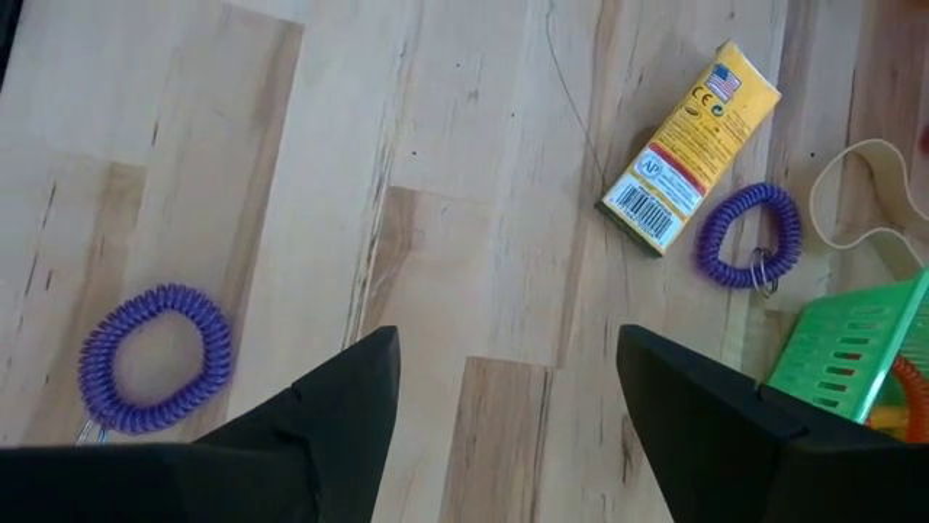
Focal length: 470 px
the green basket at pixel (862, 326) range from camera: 19 cm
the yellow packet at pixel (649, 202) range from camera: 20 cm
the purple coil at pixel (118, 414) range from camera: 16 cm
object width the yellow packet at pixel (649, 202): 3 cm
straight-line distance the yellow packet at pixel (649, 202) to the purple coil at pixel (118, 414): 22 cm
